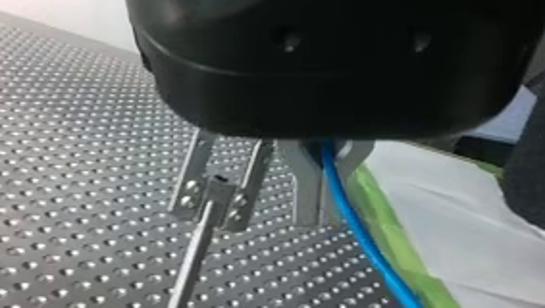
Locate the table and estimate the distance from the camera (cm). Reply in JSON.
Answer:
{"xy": [6, 220], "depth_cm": 36.5}

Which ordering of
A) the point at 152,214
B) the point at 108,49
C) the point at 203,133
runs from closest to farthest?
1. the point at 203,133
2. the point at 152,214
3. the point at 108,49

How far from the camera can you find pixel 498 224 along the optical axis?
73.9 centimetres

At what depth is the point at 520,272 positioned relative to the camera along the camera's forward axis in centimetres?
58.9

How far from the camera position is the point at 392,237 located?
0.539m

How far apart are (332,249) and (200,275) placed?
5.32 inches

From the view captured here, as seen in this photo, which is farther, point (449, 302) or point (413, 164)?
point (413, 164)

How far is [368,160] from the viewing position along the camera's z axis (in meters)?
0.757

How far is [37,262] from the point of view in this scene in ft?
1.103

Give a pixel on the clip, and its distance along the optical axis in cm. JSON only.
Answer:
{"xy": [214, 193], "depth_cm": 22.6}

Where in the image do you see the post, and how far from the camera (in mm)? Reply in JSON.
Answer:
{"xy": [176, 306], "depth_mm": 248}

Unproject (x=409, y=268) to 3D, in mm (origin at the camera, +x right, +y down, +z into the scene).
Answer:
(116, 97, 490)

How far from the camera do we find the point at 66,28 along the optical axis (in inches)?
48.27

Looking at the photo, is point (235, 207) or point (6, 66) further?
point (6, 66)

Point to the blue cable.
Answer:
[385,268]

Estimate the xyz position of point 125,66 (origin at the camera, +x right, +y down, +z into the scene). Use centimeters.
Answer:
(-18.7, -11.2, 75.6)

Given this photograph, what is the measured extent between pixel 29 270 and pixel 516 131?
89.0 cm

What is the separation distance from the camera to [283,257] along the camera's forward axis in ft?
1.445

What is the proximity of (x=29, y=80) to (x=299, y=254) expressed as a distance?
340 millimetres

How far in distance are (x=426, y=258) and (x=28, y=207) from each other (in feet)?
1.103

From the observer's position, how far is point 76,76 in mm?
658
